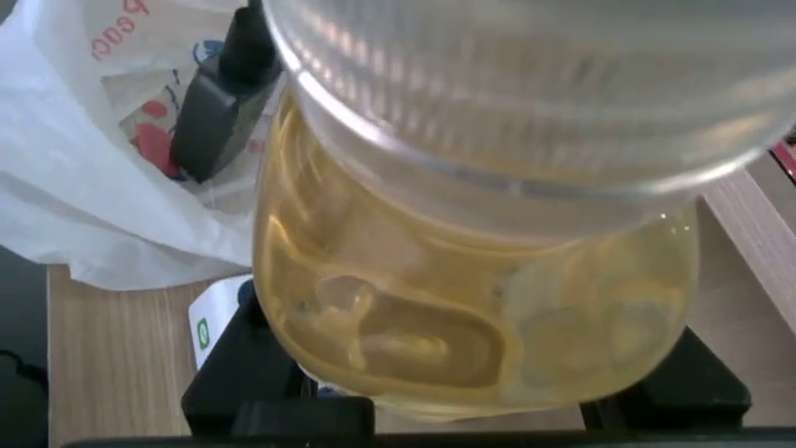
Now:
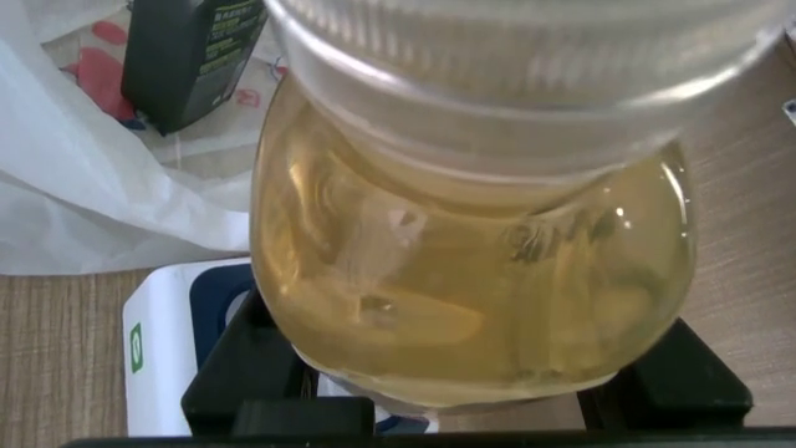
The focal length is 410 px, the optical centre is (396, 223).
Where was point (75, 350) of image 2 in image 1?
[161, 338]
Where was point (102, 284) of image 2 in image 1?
[172, 294]
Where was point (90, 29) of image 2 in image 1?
[141, 108]
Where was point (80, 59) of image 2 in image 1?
[138, 133]
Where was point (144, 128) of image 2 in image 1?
[186, 179]
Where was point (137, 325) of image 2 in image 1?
[202, 319]
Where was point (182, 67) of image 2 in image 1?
[215, 139]
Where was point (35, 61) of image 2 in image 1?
[131, 154]
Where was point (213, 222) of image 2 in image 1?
[243, 247]
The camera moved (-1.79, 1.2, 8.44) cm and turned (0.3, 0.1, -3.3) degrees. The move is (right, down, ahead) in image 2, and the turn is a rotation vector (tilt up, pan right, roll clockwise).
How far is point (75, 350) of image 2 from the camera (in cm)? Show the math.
In image 1: (161, 338)
Lens distortion: small
Without the rotation = (161, 338) rotated by (-0.3, -0.1, 3.3) degrees = (153, 327)
Shift in x = 153 - 75 = 78 px
Pixels from centre = 153 - 396 = -243 px
Depth = (focal length * move right - pixels from centre * move ahead) / shift = (410 * (-1.79) - (-243) * 8.44) / 78 = (-733.9 - (-2050.92)) / 78 = 1317.02 / 78 = 16.9 cm
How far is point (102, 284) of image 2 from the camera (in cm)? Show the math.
In image 1: (172, 294)
Lens distortion: small
Without the rotation = (172, 294) rotated by (-0.3, -0.1, 3.3) degrees = (167, 283)
Shift in x = 167 - 102 = 65 px
Pixels from centre = 167 - 396 = -229 px
Depth = (focal length * move right - pixels from centre * move ahead) / shift = (410 * (-1.79) - (-229) * 8.44) / 65 = (-733.9 - (-1932.76)) / 65 = 1198.86 / 65 = 18.4 cm
